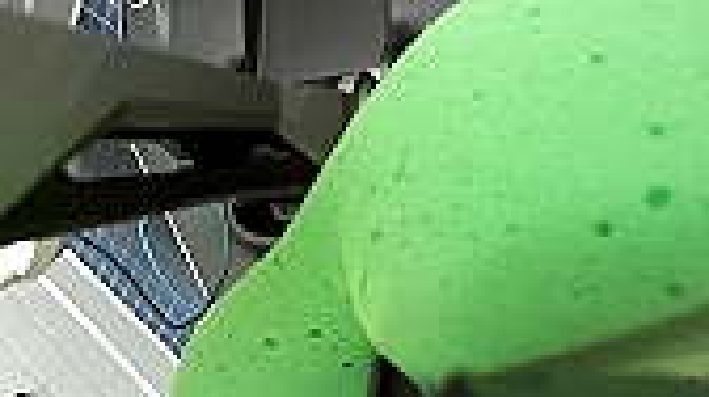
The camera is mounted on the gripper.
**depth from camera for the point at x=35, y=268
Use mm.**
496 mm

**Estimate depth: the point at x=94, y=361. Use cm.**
95.4 cm

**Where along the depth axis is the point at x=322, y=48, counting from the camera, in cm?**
45.3 cm

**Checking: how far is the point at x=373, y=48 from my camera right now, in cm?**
42.8 cm

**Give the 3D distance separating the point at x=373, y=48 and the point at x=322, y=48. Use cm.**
6.6 cm

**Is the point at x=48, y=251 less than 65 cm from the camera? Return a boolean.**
true

